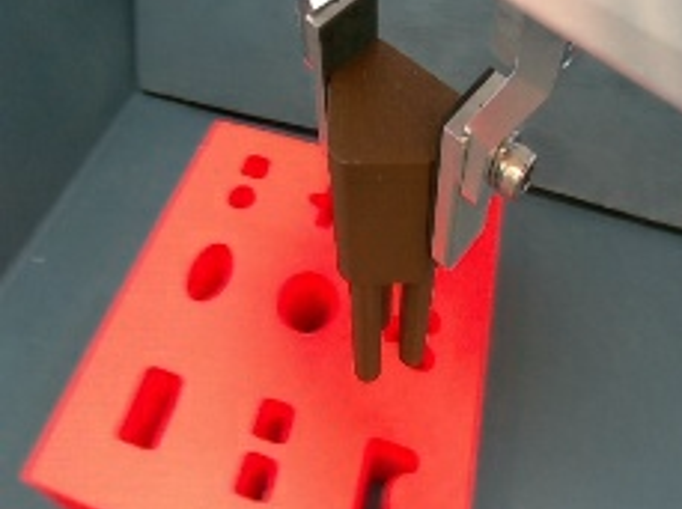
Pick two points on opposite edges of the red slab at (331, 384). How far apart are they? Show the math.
Physical size ≈ 22.8 cm
Endpoints: (119, 296), (474, 444)
Apparent size = √((474 - 119)² + (444 - 296)²) = 385 px
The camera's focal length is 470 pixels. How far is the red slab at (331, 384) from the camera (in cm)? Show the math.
Distance from the camera = focal length · physical size / apparent size = 470 · 22.8 / 385 = 27.8 cm
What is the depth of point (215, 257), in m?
0.323
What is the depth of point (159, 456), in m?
0.248
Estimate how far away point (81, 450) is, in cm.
24.9
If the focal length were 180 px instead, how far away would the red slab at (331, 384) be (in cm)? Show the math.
Distance from the camera = focal length · physical size / apparent size = 180 · 22.8 / 385 = 10.7 cm
